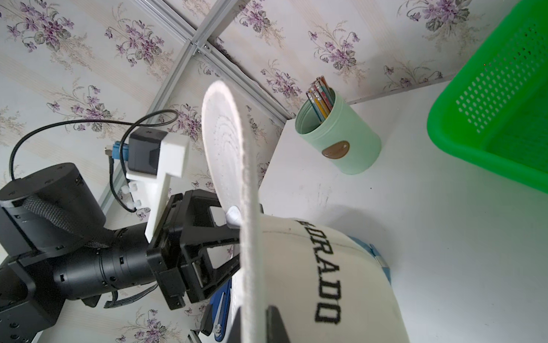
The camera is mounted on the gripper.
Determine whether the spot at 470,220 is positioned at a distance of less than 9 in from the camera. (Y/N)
N

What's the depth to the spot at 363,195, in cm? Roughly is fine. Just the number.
52

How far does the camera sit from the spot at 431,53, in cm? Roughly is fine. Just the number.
51

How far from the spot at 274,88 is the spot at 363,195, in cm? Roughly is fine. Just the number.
47

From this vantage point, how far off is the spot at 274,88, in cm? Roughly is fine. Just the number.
84

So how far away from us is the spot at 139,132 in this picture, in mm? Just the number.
203

